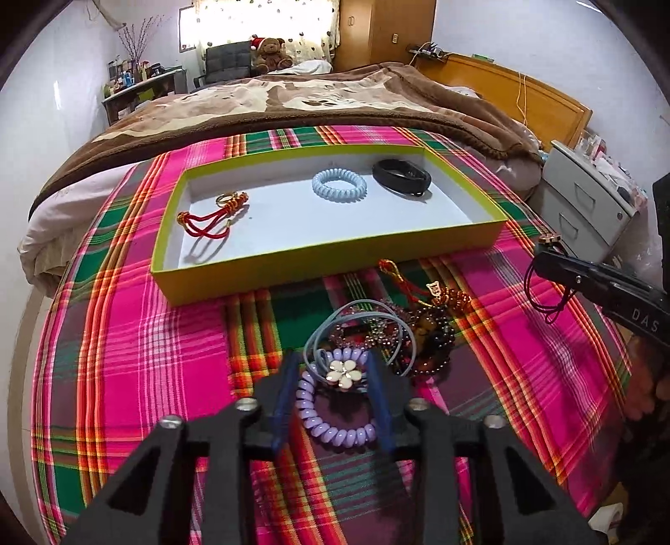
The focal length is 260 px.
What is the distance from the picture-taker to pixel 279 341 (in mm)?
143

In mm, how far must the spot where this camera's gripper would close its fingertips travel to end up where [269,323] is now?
44

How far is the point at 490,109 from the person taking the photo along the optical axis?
0.68 meters

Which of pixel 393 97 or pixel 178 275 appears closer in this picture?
pixel 178 275

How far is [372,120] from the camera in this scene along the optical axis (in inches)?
19.23

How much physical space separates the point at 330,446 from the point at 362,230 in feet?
0.52

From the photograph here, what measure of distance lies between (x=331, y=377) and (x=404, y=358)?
0.142 ft

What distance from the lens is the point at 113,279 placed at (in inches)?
6.26

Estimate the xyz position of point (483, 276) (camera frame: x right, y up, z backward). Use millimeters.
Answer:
(125, 10, -185)

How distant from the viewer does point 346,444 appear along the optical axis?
106mm

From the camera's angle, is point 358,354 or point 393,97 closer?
point 358,354

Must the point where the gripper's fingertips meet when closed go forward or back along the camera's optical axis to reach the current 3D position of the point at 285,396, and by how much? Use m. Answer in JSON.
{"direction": "back", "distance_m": 0.046}

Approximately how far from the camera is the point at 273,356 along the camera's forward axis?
0.14m

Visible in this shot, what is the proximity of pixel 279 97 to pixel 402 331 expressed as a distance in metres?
1.10

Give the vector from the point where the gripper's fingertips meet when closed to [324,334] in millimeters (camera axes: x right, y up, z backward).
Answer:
(-3, 10, -8)

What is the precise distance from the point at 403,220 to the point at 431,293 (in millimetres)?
84

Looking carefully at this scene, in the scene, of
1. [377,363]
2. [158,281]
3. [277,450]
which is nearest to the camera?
[277,450]

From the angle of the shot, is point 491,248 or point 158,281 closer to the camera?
point 158,281

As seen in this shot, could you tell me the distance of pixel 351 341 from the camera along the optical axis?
14.4 centimetres

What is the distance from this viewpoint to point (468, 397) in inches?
4.92

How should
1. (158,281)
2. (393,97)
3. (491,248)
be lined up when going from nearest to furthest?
(158,281)
(491,248)
(393,97)

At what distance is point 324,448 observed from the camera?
0.354 feet

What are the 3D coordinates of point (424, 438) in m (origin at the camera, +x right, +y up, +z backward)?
(0.027, -0.043, -0.062)

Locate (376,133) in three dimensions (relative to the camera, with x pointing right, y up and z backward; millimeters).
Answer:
(75, 257, -366)

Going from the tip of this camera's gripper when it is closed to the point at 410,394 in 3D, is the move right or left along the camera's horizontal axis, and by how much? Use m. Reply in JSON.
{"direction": "right", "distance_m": 0.029}

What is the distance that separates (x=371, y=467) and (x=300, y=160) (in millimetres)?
267

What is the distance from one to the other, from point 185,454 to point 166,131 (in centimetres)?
80.0
